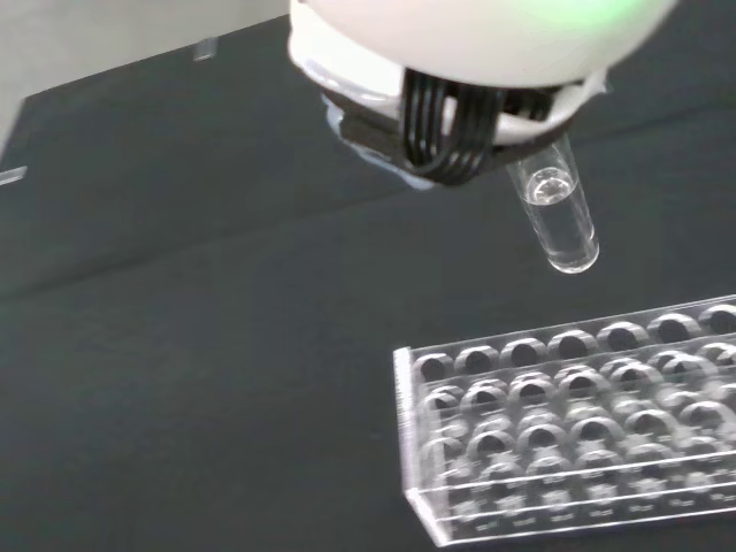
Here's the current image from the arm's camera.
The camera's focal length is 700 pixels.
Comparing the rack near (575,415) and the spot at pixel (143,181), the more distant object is the spot at pixel (143,181).
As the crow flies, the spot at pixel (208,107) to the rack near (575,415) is 0.490 m.
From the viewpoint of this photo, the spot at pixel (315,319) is 0.502 m away.
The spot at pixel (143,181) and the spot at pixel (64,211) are 0.080 m apart.
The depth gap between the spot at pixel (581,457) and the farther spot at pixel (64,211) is 0.284 m.
